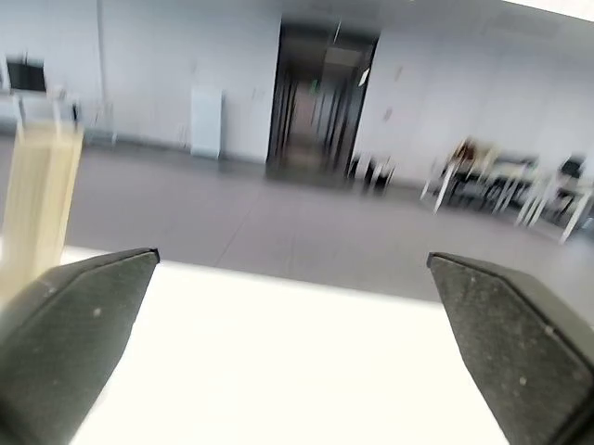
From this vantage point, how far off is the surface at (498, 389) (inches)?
Around 2.5in.
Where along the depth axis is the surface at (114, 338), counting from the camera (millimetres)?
About 74mm.
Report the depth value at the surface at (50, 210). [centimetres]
I'd say 18.4cm.
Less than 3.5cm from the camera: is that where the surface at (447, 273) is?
no
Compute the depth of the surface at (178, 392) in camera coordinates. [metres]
Approximately 0.266m.
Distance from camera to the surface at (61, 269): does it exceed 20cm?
no
